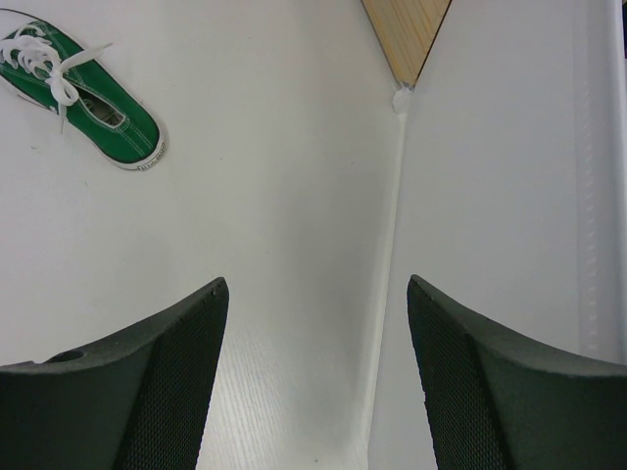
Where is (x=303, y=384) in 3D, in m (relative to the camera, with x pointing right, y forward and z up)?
(-0.016, 0.381, -0.147)

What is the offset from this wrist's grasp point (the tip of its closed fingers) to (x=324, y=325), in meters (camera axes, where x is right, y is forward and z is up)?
(0.008, 0.247, -0.073)

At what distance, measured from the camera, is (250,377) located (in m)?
0.380

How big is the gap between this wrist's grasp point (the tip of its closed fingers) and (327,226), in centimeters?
27.5

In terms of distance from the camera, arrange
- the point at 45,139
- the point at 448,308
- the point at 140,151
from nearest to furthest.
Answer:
the point at 448,308 → the point at 140,151 → the point at 45,139

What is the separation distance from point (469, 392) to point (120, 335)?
83 mm

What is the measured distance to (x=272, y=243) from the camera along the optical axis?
1.362 ft

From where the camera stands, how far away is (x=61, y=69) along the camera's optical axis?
1.206ft

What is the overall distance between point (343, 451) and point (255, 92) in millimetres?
405

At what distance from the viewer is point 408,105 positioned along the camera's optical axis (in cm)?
44.8

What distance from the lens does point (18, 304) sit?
15.24 inches

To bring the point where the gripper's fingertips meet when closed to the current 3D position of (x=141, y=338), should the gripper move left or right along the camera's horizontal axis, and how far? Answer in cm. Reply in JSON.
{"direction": "left", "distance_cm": 3.9}

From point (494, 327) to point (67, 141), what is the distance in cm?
49.2

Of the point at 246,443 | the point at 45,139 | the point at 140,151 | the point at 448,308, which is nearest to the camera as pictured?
the point at 448,308

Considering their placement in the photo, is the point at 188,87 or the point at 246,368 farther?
the point at 188,87

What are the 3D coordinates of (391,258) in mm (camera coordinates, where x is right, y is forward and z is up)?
(79, 418, -24)

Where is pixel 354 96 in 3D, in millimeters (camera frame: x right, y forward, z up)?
(43, 465, 170)

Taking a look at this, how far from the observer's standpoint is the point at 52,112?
1.452 feet

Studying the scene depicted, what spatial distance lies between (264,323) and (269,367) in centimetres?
4.4

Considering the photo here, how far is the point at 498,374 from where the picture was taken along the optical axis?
0.072m

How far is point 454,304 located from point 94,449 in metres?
0.091

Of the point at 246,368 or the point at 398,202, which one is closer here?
the point at 246,368

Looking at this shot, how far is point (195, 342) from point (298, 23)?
484 millimetres

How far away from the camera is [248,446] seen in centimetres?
36.4

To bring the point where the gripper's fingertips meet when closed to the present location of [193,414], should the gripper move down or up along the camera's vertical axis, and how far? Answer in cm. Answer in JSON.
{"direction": "down", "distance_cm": 3.2}

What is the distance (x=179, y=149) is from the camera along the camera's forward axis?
1.435ft

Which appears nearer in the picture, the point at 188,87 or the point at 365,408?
the point at 365,408
